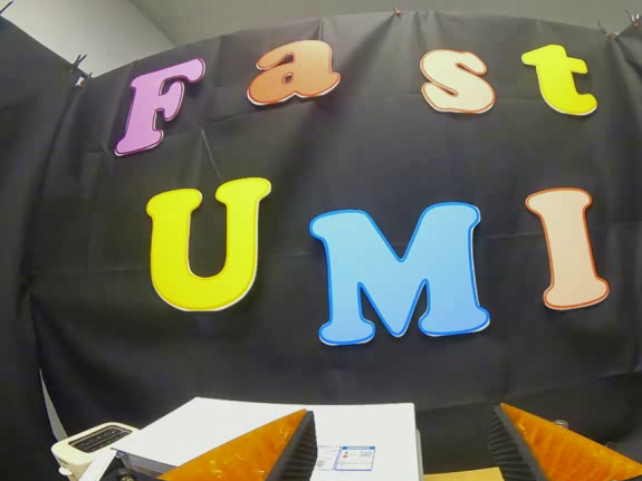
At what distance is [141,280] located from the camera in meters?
0.765

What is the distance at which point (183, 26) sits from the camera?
5.924 feet

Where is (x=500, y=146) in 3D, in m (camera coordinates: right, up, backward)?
(0.395, 0.251, -0.715)

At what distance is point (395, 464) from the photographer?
32.7 cm

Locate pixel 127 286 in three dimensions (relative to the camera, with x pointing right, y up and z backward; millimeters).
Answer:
(-475, -113, -770)

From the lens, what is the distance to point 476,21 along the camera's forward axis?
0.783 meters

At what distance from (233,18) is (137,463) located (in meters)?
2.429

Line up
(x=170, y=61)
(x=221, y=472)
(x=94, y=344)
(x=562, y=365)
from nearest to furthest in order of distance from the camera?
(x=221, y=472) → (x=562, y=365) → (x=94, y=344) → (x=170, y=61)

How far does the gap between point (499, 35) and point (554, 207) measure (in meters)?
0.595

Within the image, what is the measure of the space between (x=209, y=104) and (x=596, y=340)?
112.0cm

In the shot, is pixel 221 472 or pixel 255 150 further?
pixel 255 150

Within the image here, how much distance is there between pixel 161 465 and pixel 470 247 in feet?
2.305

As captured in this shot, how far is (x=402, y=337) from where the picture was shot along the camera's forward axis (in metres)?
0.682

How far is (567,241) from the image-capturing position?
0.647 metres

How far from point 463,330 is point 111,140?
106.8 cm

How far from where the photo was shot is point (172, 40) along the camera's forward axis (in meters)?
1.932

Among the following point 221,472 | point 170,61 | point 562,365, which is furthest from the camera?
point 170,61

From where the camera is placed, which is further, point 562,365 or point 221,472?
point 562,365

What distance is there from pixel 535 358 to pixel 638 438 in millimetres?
416

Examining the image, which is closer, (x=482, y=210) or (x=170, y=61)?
(x=482, y=210)

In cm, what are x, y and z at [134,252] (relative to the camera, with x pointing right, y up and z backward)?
(-45.5, -2.5, -78.1)

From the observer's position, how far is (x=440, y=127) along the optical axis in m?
0.742

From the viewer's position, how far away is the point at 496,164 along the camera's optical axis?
2.328ft
